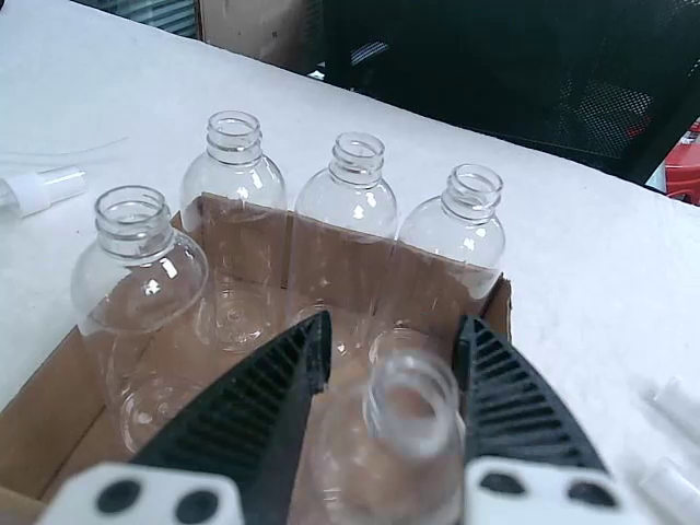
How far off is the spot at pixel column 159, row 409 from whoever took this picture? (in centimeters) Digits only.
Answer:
21.2
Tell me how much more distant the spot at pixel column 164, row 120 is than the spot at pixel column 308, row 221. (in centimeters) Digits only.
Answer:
17.2
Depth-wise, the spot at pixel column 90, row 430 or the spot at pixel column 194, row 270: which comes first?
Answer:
spot at pixel column 194, row 270
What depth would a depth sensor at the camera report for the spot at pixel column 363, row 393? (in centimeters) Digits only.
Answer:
24.4
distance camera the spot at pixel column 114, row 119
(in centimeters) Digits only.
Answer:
39.1
